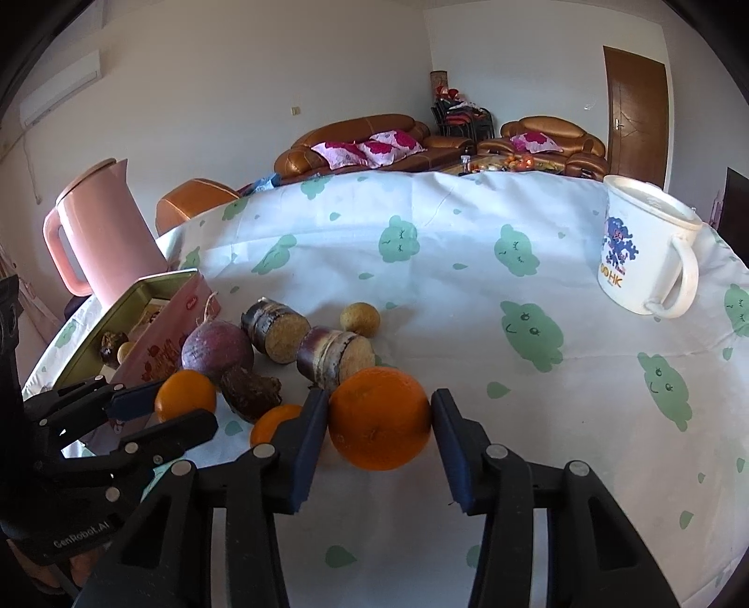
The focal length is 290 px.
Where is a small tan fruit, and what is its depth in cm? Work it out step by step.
Pixel: (360, 317)
Edge pixels: (342, 312), (380, 324)
Apparent size = sqrt((380 - 342)^2 + (324 - 312)^2) = 40 px
Physical size: about 2.7 cm
Distance from the camera = focal length * physical size / apparent size = 290 * 2.7 / 40 = 19.6 cm
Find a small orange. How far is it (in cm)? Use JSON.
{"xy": [378, 414], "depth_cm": 10.6}
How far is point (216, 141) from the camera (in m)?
1.820
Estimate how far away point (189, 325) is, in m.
0.223
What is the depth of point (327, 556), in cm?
9.8
